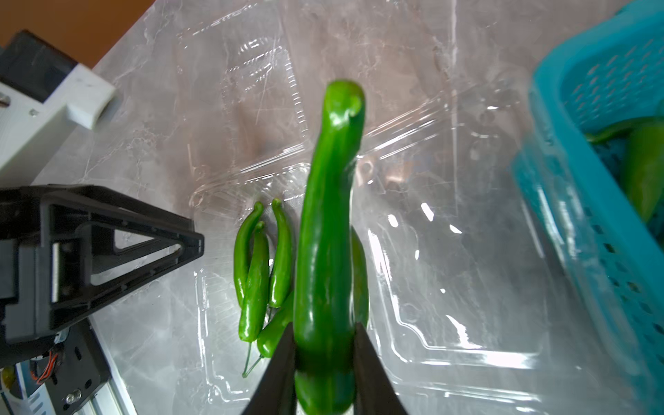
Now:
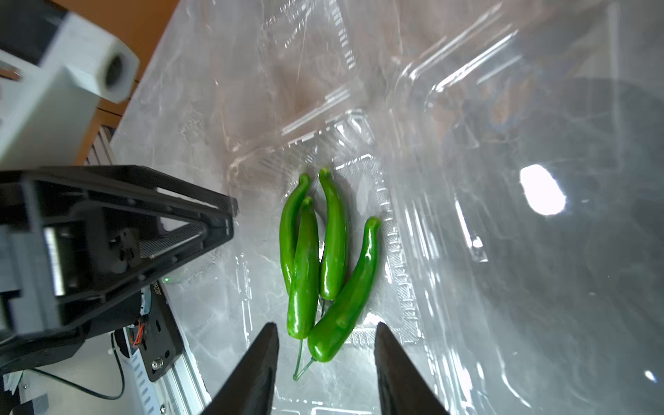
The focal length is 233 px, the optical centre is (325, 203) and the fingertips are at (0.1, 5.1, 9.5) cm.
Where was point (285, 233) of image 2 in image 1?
[239, 251]
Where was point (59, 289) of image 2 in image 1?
[55, 297]
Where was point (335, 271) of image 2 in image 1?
[282, 283]
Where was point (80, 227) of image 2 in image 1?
[77, 243]
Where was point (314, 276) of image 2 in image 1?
[265, 287]
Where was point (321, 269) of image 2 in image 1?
[270, 282]
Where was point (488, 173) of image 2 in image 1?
[391, 212]
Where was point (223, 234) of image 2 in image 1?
[195, 252]
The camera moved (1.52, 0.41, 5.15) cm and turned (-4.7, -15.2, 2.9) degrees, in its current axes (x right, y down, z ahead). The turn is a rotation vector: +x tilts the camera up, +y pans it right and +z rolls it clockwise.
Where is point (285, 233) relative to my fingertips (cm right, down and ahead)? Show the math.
In image 1: (239, 251)
Lens distortion: small
With the camera's turn undone = (239, 251) rotated by (4.7, 15.2, -2.9) degrees = (307, 232)
Parallax in x = 307 − 285 = 22 px
Pixels from centre = 307 − 325 = -18 px
Depth = (focal length × move right − pixels from centre × move ahead) / parallax = (233 × 1.52 − (-18) × 5.15) / 22 = (354.16 − (-92.7)) / 22 = 446.86 / 22 = 20.3 cm
Right of the camera ≈ -3.5 cm
Down from the camera ≈ 2.4 cm
Offset = (right, down, depth) − fingertips = (-3.5, 2.4, 20.3) − (0.1, 5.1, 9.5) = (-3.6, -2.7, 10.8) cm
Would the fingertips close on that exact spot? no
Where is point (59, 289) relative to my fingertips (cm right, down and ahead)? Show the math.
In image 1: (55, 297)
Lens distortion: small
With the camera's turn undone = (55, 297) rotated by (4.7, 15.2, -2.9) degrees = (175, 268)
Parallax in x = 175 − 59 = 116 px
Pixels from centre = 175 − 325 = -150 px
Depth = (focal length × move right − pixels from centre × move ahead) / parallax = (233 × 1.52 − (-150) × 5.15) / 116 = (354.16 − (-772.5)) / 116 = 1126.66 / 116 = 9.7 cm
Right of the camera ≈ -11.1 cm
Down from the camera ≈ 3.4 cm
Offset = (right, down, depth) − fingertips = (-11.1, 3.4, 9.7) − (0.1, 5.1, 9.5) = (-11.2, -1.7, 0.2) cm
Would the fingertips close on that exact spot? no
